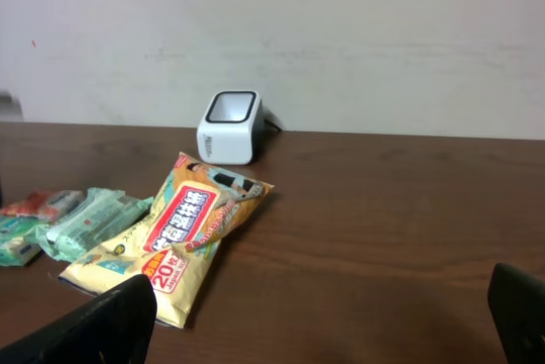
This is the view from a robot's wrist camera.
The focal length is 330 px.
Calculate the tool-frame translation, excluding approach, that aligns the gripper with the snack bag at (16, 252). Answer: left by 30.6 centimetres, then down by 13.3 centimetres
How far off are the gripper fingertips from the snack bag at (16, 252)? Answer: 38.7 centimetres
